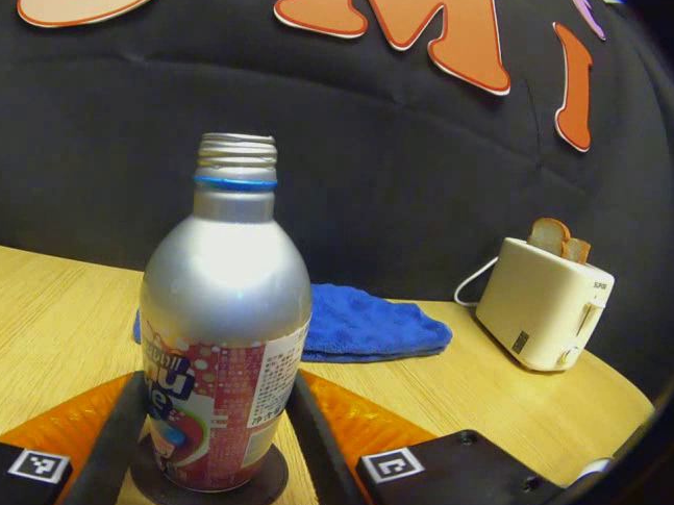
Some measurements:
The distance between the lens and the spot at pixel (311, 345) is 278 millimeters.
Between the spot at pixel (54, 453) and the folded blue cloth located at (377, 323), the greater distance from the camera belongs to the folded blue cloth located at (377, 323).
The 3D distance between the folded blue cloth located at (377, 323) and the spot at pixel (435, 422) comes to 142 millimeters.
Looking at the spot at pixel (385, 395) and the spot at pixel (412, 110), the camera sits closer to the spot at pixel (385, 395).
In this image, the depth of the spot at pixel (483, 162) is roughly 504 millimeters.
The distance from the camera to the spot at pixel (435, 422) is 250 millimeters.
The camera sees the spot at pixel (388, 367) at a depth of 326 millimeters.
